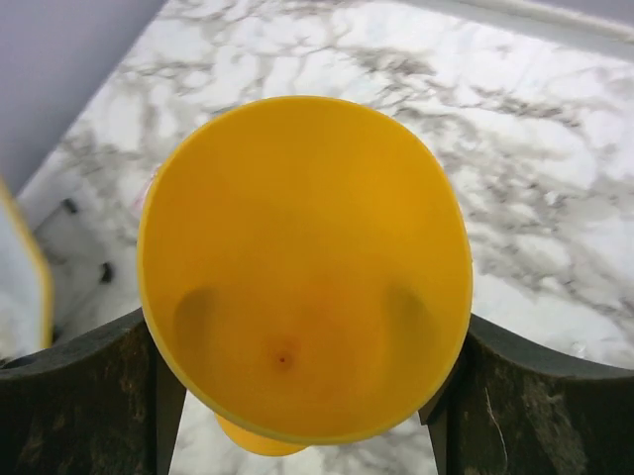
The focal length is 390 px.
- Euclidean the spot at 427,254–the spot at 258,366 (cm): 7.4
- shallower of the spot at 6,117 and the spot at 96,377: spot at 96,377
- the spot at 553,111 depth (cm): 34.5
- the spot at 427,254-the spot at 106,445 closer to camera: spot at 106,445
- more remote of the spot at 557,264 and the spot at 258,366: spot at 557,264
